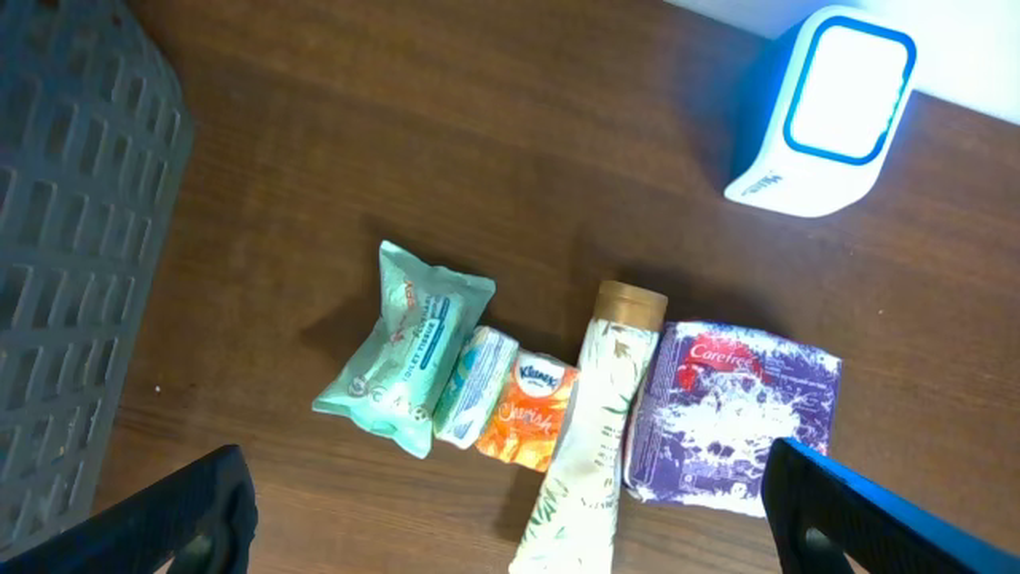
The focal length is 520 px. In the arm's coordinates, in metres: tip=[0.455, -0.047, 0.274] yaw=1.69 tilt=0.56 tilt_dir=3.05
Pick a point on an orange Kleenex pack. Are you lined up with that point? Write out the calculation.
Orange Kleenex pack: at (521, 429)
Going straight down, the gripper lands at: (461, 375)
Offset right in the picture ≈ 0.042 m
Offset up in the picture ≈ -0.037 m
Picture right, in the arm's axes = (cos(yaw), sin(yaw)) = (cos(1.69), sin(1.69)) = (-0.119, 0.993)
Picture up, in the arm's axes = (-sin(yaw), cos(yaw)) = (-0.993, -0.119)
Move = offset right × picture right + offset up × picture up = 0.042 × (-0.119, 0.993) + (-0.037) × (-0.993, -0.119) = (0.032, 0.046) m
Target = tip + move = (0.455, -0.047) + (0.032, 0.046) = (0.487, -0.001) m
Distance to move = √(0.032² + 0.046²) = 0.056 m
Lined up (within 0.02 m)? 0.056 ≥ 0.02, so no
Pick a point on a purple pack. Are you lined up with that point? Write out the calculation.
Purple pack: at (738, 391)
Going straight down, the gripper lands at: (461, 375)
Offset right in the picture ≈ 0.179 m
Offset up in the picture ≈ -0.009 m
Picture right, in the arm's axes = (cos(yaw), sin(yaw)) = (cos(1.69), sin(1.69)) = (-0.119, 0.993)
Picture up, in the arm's axes = (-sin(yaw), cos(yaw)) = (-0.993, -0.119)
Move = offset right × picture right + offset up × picture up = 0.179 × (-0.119, 0.993) + (-0.009) × (-0.993, -0.119) = (-0.012, 0.179) m
Target = tip + move = (0.455, -0.047) + (-0.012, 0.179) = (0.443, 0.132) m
Distance to move = √((-0.012)² + 0.179²) = 0.179 m
Lined up (within 0.02 m)? 0.179 ≥ 0.02, so no
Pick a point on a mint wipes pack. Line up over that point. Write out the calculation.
Mint wipes pack: at (384, 391)
Going straight down, the gripper lands at: (461, 375)
Offset right in the picture ≈ -0.046 m
Offset up in the picture ≈ -0.010 m
Picture right, in the arm's axes = (cos(yaw), sin(yaw)) = (cos(1.69), sin(1.69)) = (-0.119, 0.993)
Picture up, in the arm's axes = (-sin(yaw), cos(yaw)) = (-0.993, -0.119)
Move = offset right × picture right + offset up × picture up = -0.046 × (-0.119, 0.993) + (-0.010) × (-0.993, -0.119) = (0.015, -0.044) m
Target = tip + move = (0.455, -0.047) + (0.015, -0.044) = (0.470, -0.091) m
Distance to move = √(0.015² + (-0.044)²) = 0.046 m
Lined up before the move (within 0.02 m)? 0.046 ≥ 0.02, so no
